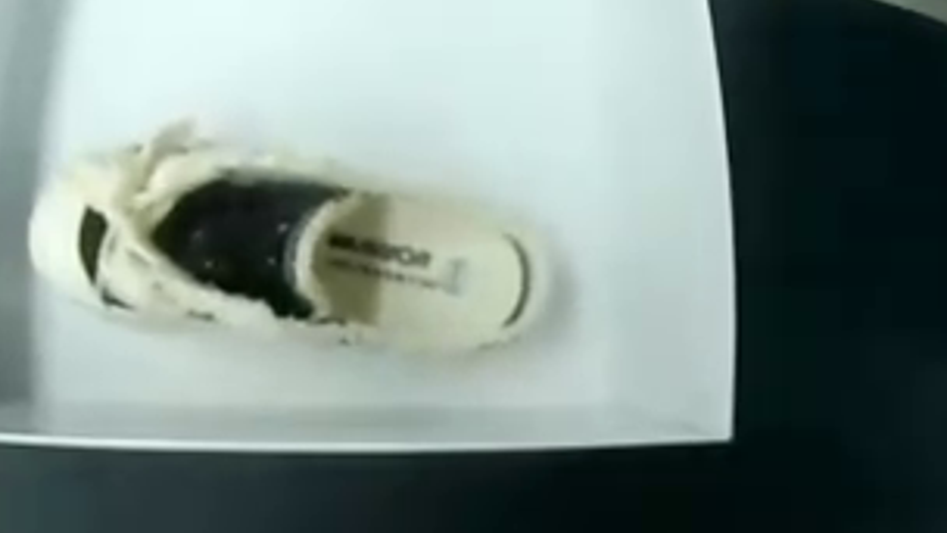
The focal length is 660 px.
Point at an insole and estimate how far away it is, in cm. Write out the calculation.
Position in the image: (431, 272)
Edge pixels: (406, 333), (440, 207)
Span in pixels = √((440 - 406)² + (333 - 207)²) = 131 px
Physical span ≈ 6.3 cm
Distance from the camera = focal length × physical span / span in pixels = 660 × 6.3 / 131 = 31.7 cm
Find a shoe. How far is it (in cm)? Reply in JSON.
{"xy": [182, 225], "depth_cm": 27.8}
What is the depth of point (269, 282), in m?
0.269
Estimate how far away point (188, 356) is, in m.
0.338
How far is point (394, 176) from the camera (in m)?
0.340
